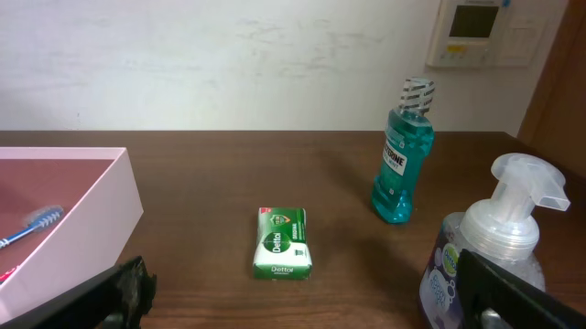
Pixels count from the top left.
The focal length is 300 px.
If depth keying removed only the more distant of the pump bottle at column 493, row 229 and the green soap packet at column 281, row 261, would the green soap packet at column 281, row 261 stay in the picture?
no
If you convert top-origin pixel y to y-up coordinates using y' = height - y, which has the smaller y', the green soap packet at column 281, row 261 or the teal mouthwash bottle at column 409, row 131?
the green soap packet
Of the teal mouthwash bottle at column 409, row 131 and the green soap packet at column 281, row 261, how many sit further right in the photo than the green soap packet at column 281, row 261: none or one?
one
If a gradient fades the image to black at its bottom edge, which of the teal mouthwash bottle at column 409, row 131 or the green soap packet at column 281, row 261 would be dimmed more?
the green soap packet
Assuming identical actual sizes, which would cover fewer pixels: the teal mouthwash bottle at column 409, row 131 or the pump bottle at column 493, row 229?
the teal mouthwash bottle
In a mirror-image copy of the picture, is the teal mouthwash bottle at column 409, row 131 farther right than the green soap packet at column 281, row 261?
no
